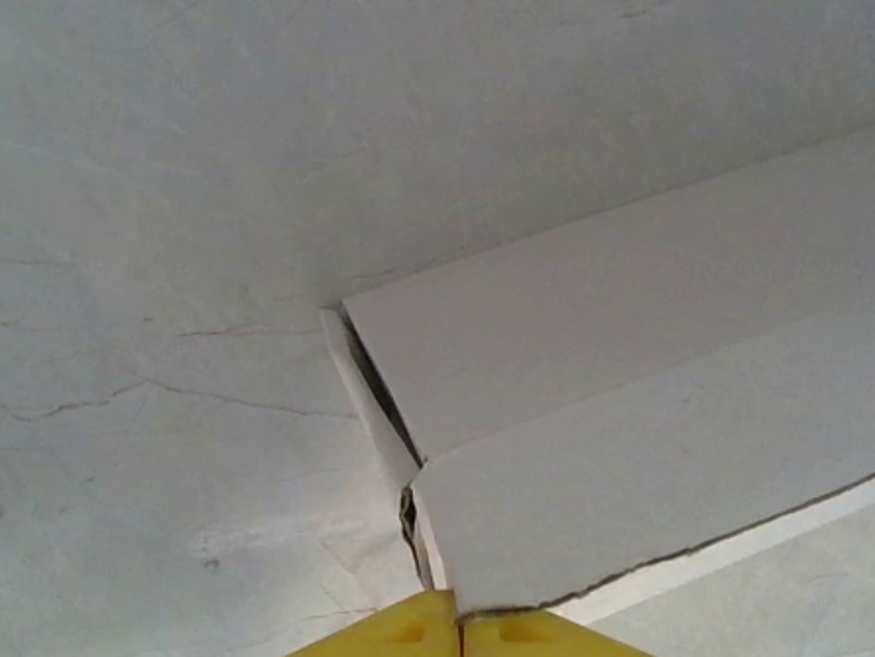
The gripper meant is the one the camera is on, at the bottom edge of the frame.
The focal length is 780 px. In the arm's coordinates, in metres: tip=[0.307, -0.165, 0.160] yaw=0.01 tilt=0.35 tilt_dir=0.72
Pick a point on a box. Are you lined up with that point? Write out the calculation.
Box: pixel (728, 360)
Spot straight below the gripper: (331, 366)
Offset right in the image: about 0.051 m
Offset up in the image: about 0.024 m
Image right, in the arm's axes = (cos(yaw), sin(yaw)) = (cos(0.01), sin(0.01)) = (1.000, 0.010)
Image up, in the arm's axes = (-sin(yaw), cos(yaw)) = (-0.010, 1.000)
Move = offset right * image right + offset up * image up = 0.051 * (1.000, 0.010) + 0.024 * (-0.010, 1.000) = (0.051, 0.025) m
New position = tip + move = (0.307, -0.165) + (0.051, 0.025) = (0.358, -0.140) m
Length of the move = sqrt(0.051^2 + 0.025^2) = 0.057 m
Lined up (within 0.02 m)? 0.057 >= 0.02, so no
